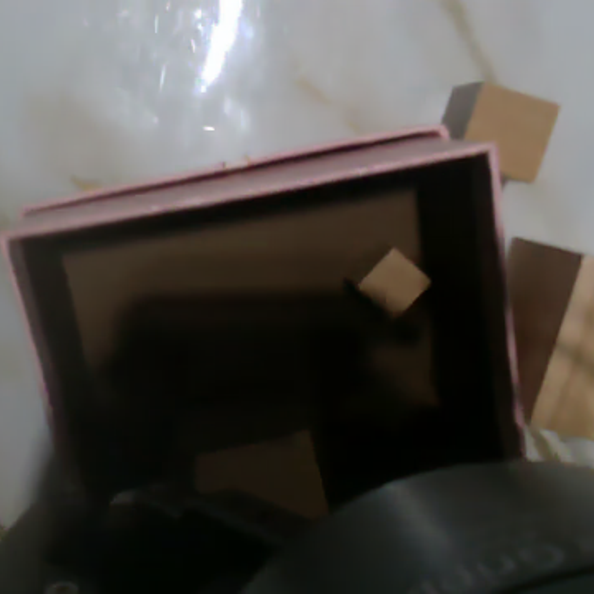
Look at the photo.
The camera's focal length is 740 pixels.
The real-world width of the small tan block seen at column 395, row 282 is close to 1.9 centimeters.
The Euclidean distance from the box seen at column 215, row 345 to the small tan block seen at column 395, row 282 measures 7.5 centimeters.
